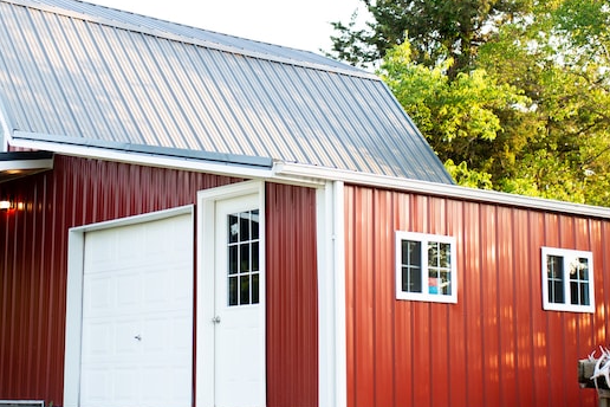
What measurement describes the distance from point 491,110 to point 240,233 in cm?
1746

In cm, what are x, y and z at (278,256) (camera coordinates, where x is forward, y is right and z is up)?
(1002, -24, -46)

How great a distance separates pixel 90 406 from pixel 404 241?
4.20 metres

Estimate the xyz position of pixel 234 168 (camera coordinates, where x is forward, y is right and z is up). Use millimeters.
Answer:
(9443, -588, 291)

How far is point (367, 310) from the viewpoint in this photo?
9.66m

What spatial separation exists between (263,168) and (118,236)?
10.7ft

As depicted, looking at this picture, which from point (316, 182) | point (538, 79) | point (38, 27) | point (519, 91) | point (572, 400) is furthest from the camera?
point (519, 91)

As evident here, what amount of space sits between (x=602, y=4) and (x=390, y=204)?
9.65m

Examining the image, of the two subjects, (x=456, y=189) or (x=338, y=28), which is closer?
(x=456, y=189)

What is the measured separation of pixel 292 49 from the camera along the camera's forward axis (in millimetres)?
18463

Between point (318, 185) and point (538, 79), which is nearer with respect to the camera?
point (318, 185)

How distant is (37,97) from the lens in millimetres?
12619

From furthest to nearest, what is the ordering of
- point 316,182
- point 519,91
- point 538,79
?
1. point 519,91
2. point 538,79
3. point 316,182

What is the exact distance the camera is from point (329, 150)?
577 inches

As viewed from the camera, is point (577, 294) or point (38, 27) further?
point (38, 27)

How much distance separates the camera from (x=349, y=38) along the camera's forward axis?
3005cm

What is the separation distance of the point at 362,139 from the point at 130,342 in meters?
5.19

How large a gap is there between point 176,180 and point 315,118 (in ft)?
15.0

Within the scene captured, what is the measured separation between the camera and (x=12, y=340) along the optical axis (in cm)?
1317

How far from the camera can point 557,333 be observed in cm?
1159

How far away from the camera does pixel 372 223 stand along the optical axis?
977 cm

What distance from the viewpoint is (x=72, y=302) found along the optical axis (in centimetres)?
1241

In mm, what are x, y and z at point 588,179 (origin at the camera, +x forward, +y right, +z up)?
(26395, 6388, 577)
